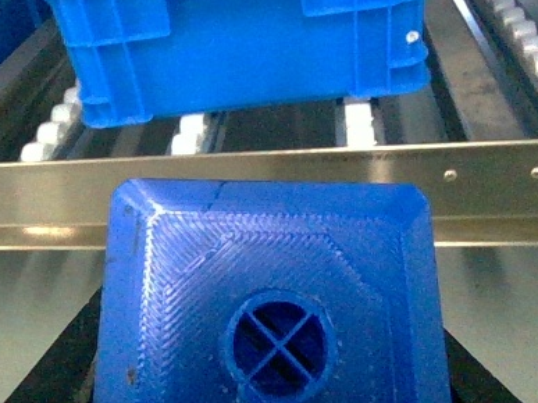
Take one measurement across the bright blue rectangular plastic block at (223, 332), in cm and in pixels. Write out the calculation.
Physical size ≈ 4.1 cm
Edges: (100, 332), (441, 332)
Apparent size = 441 - 100 = 341 px
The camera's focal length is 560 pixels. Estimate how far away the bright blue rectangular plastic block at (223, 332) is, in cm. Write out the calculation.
Distance = focal length * physical size / apparent size = 560 * 4.1 / 341 = 6.7 cm
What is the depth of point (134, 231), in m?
0.068
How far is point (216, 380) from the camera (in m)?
0.065
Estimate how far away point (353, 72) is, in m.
0.480
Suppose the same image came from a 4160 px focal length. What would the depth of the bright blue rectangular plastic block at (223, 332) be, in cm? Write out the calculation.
Distance = focal length * physical size / apparent size = 4160 * 4.1 / 341 = 50.0 cm
